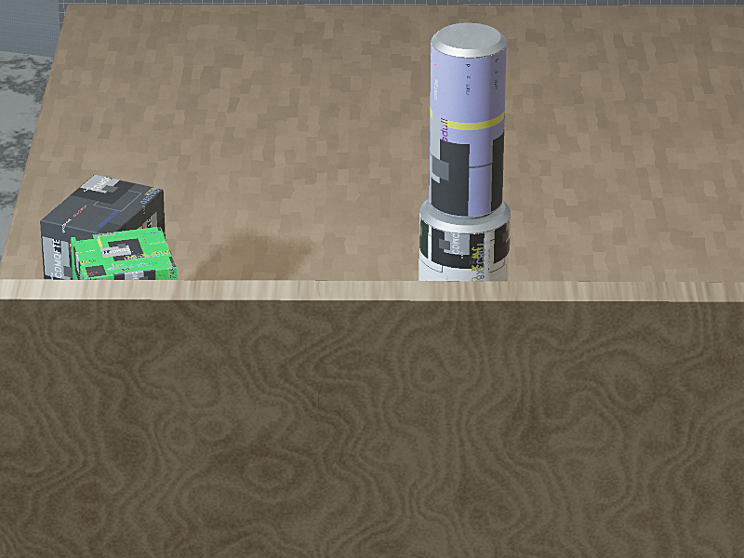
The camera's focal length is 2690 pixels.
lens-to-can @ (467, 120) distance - 189 centimeters
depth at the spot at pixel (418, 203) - 263 centimeters
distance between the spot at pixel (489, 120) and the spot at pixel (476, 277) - 12 centimeters
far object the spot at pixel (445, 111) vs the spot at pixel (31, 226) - the spot at pixel (31, 226)
